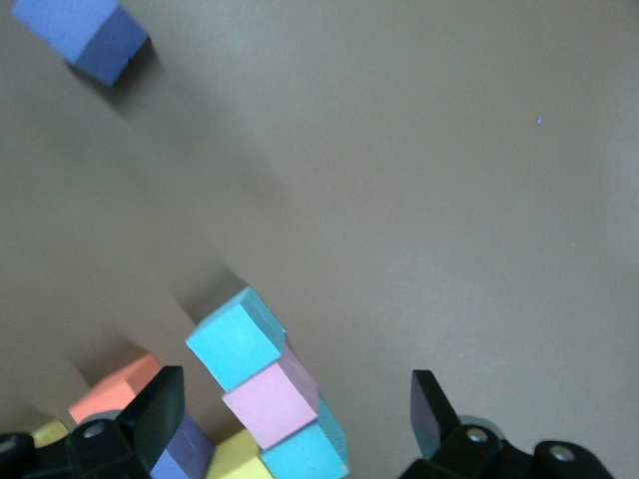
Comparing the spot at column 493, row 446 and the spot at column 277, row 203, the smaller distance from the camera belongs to the spot at column 493, row 446.
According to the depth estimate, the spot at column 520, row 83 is 36.6cm from the camera.
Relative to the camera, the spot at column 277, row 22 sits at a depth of 35.2cm.
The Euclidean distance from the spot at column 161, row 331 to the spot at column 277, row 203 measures 17.4cm.
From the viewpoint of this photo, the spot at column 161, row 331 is 38.7cm away.
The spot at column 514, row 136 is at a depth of 37.2cm.
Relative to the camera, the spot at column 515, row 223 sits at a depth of 38.3cm.
